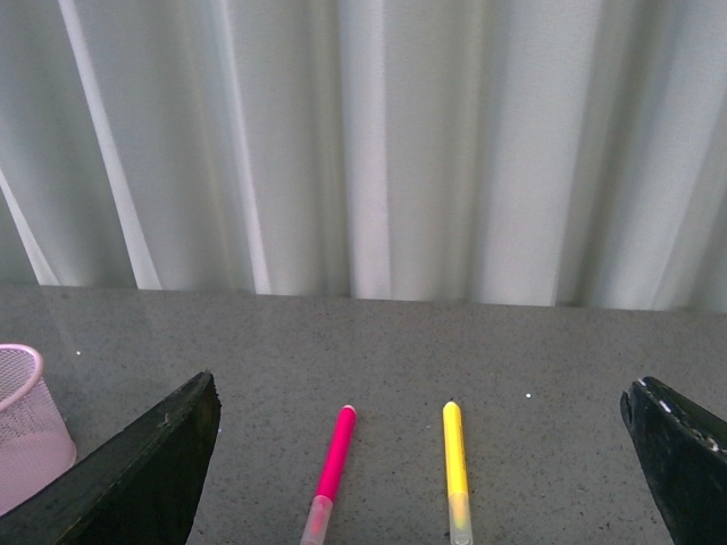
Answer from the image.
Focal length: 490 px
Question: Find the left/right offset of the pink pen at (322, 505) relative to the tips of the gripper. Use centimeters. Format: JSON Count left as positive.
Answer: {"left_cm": 4.8}

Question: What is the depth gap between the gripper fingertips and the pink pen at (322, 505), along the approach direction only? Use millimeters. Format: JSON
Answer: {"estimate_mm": 153}

